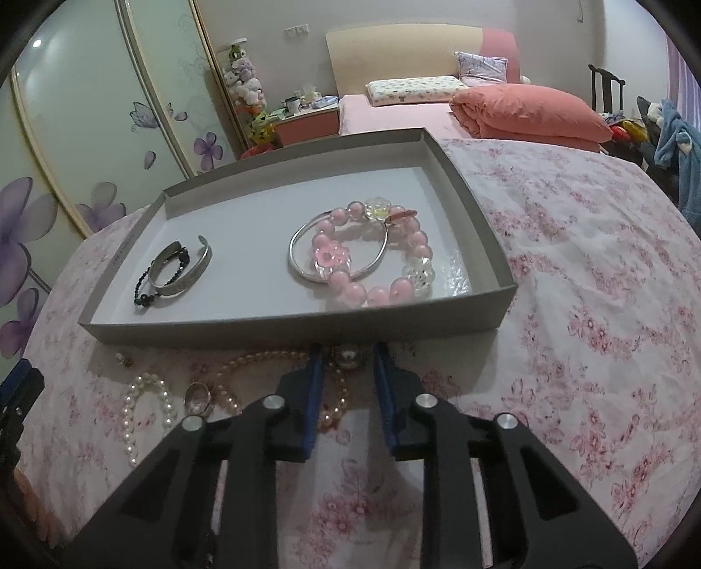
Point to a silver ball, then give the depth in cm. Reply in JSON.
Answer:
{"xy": [348, 357], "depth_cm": 12.4}

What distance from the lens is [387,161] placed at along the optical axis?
0.242 meters

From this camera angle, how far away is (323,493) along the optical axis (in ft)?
0.294

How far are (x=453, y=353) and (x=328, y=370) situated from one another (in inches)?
2.43

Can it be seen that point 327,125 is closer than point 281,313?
No

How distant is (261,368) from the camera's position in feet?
0.443

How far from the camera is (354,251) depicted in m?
0.175

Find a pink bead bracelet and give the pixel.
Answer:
(377,262)

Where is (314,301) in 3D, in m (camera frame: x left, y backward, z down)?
(0.020, -0.155, 0.009)

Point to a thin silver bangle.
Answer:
(291, 256)

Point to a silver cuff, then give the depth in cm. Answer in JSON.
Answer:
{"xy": [187, 281], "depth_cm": 18.3}

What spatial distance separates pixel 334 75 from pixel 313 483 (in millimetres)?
2202

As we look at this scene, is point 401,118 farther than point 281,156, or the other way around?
point 401,118

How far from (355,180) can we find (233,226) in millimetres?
120

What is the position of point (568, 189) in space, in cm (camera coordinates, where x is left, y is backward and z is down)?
(-21.5, -18.6, -9.5)

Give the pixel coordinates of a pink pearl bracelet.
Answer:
[263,363]

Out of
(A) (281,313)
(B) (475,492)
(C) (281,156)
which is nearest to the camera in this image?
(B) (475,492)

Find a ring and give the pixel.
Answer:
(198, 397)

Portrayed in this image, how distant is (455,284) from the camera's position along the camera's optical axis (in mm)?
144

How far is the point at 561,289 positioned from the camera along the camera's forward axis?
0.127m

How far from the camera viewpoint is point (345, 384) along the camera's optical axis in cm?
12.2

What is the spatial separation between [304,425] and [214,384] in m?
0.091

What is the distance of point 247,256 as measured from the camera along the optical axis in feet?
0.641
